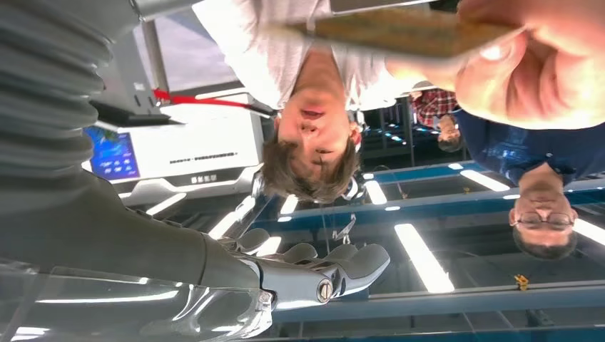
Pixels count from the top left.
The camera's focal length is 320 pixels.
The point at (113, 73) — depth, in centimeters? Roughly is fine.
Around 124 cm
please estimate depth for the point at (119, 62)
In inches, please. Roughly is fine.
Around 50 in
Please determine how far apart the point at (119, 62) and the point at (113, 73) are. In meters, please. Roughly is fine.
Around 0.06 m
